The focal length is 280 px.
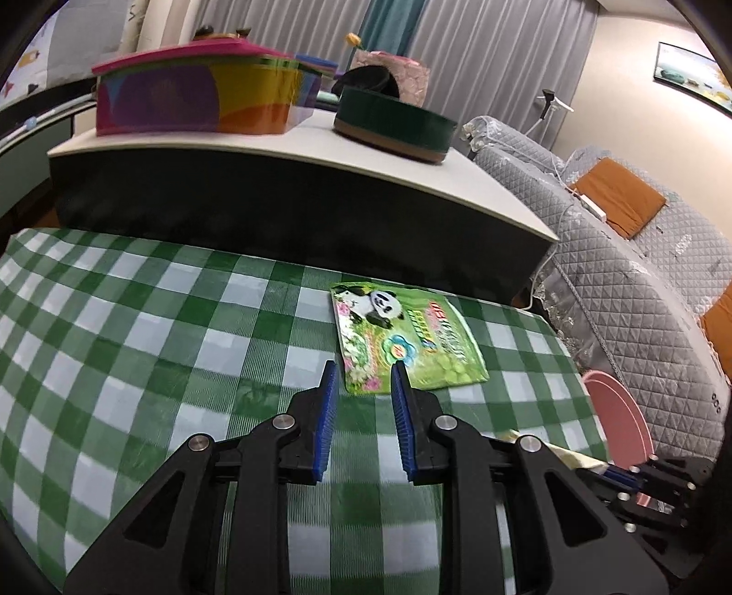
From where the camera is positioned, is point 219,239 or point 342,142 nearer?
point 219,239

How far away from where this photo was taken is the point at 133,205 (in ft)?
0.61

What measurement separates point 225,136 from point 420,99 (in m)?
0.64

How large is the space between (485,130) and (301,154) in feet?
5.16

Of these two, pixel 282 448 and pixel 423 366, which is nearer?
pixel 282 448

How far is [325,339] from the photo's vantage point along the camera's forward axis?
0.648 feet

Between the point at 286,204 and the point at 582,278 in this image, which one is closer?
the point at 286,204

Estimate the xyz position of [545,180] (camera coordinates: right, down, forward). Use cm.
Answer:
(79.0, -52.1, 97.8)

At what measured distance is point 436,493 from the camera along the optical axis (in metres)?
0.13

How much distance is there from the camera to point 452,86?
59.32 inches

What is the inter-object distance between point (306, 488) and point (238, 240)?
0.661ft

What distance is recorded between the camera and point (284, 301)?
0.21m

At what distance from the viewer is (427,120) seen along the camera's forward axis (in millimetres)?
239

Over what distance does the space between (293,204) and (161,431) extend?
18.6 cm

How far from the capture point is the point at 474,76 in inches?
56.57

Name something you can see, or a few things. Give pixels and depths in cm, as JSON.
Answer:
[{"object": "green packet", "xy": [403, 338], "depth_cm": 20.2}]

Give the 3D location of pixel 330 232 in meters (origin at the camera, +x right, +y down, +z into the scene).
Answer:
(-0.030, -0.055, 0.229)

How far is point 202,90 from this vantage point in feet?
0.53
